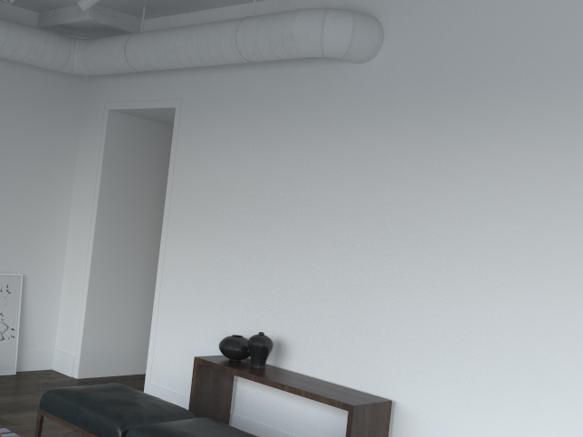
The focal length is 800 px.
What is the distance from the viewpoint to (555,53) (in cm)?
444

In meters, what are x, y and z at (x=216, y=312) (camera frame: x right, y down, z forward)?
(-0.56, 0.70, 6.00)

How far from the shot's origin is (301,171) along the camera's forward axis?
556cm

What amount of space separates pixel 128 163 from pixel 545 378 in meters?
4.34

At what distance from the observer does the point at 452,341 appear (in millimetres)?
4713

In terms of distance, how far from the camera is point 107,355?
7341 millimetres

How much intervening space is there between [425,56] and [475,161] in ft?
2.47

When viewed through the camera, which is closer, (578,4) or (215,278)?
(578,4)

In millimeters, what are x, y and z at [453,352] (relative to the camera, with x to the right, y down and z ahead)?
(917, 764, 4706)

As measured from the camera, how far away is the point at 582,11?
4.36 metres

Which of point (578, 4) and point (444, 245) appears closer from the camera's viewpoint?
point (578, 4)

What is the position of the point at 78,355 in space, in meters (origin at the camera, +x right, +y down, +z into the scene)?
(-1.92, 1.23, 7.13)

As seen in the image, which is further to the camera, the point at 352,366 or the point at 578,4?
the point at 352,366

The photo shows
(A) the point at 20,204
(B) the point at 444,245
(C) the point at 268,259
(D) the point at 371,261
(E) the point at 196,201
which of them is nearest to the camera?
(B) the point at 444,245

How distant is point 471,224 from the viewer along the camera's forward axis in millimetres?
4687

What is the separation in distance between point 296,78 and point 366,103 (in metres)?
0.65

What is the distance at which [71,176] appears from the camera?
7.35 metres

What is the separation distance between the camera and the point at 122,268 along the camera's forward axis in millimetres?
7394

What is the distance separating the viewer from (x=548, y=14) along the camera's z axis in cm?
448

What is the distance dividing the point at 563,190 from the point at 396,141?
110 centimetres

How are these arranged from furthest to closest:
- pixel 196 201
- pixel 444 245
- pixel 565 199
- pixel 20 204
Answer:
pixel 20 204 > pixel 196 201 > pixel 444 245 > pixel 565 199

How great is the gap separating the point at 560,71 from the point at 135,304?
15.0ft

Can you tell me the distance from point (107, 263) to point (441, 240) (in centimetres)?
355
